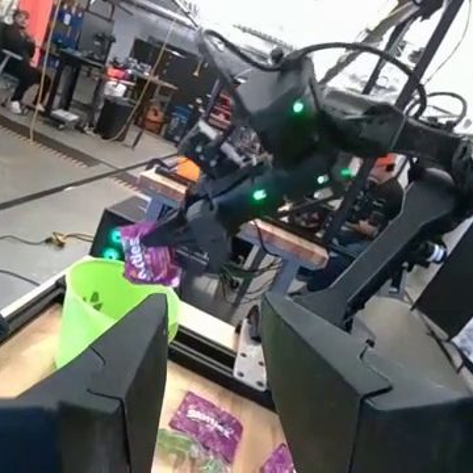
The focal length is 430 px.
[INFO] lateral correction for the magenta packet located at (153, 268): left
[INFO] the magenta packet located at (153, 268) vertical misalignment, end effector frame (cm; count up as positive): -14
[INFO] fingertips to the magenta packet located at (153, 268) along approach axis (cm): 34
